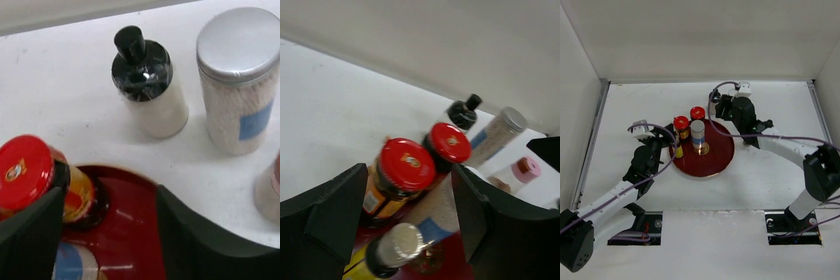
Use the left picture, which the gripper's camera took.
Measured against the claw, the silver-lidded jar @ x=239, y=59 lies right.
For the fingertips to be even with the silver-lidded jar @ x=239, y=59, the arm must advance 9 cm.
